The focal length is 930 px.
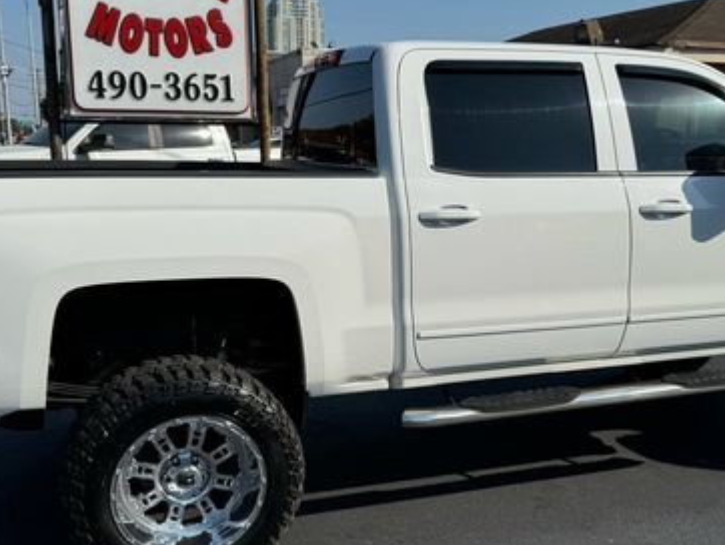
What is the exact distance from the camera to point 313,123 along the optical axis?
474cm

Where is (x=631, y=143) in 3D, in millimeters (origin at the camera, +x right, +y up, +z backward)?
(1205, 576, -4158)

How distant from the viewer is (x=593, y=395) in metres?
4.10

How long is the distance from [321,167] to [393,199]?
1.59 feet

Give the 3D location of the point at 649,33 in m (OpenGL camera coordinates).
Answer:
(6.42, 5.33, -20.90)

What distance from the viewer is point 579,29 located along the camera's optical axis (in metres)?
4.97

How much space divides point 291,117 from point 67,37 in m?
1.32

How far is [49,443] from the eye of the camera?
5388mm

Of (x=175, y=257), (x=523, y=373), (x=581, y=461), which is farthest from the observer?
(x=581, y=461)

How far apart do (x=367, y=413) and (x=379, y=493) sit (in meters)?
1.39

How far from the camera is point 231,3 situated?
18.4 feet

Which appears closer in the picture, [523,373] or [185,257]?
[185,257]

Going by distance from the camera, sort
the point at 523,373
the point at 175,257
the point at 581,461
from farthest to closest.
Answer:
the point at 581,461 → the point at 523,373 → the point at 175,257

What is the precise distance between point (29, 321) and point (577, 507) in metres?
2.57

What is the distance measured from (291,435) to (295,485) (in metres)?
0.20

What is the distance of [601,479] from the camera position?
15.3ft

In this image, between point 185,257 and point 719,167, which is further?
point 719,167

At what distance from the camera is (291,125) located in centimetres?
516

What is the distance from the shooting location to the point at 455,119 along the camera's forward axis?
12.9 feet

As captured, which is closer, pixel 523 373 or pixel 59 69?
pixel 523 373

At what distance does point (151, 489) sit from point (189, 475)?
0.15 m

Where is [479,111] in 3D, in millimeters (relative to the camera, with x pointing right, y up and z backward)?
(499, 681, -3985)

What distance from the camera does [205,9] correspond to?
5.56 metres
